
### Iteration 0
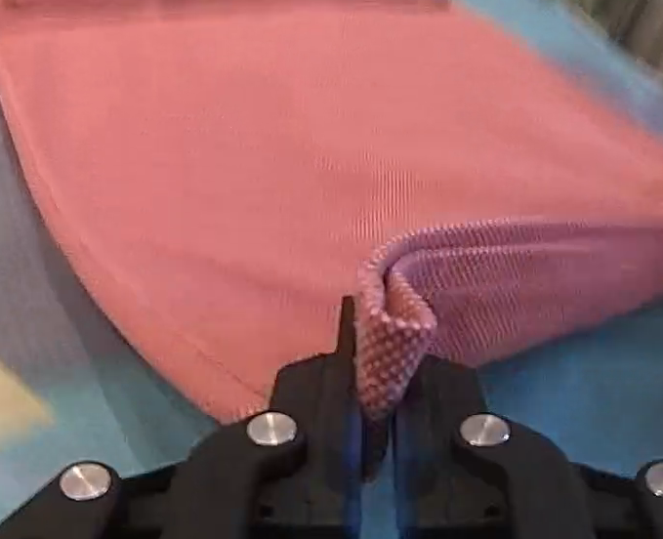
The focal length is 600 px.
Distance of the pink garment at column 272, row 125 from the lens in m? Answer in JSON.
{"value_m": 0.246}

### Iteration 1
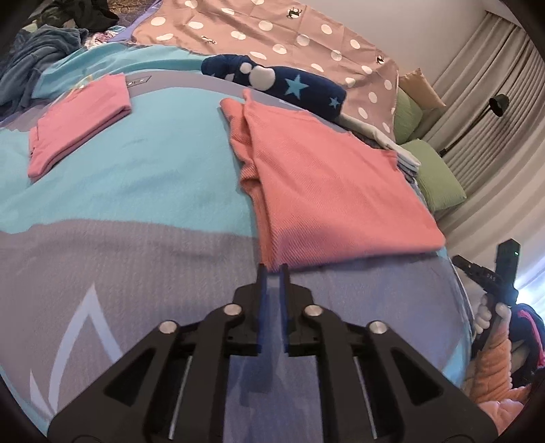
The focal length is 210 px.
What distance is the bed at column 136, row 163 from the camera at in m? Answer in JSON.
{"value_m": 0.153}
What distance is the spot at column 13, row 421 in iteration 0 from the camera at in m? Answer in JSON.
{"value_m": 0.150}
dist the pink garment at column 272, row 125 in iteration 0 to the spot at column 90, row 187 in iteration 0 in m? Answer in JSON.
{"value_m": 0.085}
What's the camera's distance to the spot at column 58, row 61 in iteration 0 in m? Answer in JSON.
{"value_m": 0.257}
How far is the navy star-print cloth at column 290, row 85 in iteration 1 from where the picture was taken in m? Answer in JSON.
{"value_m": 0.401}
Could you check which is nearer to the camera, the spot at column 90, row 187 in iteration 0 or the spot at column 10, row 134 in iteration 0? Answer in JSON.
{"value": "spot at column 90, row 187 in iteration 0"}
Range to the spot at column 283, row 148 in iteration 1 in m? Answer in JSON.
{"value_m": 0.216}
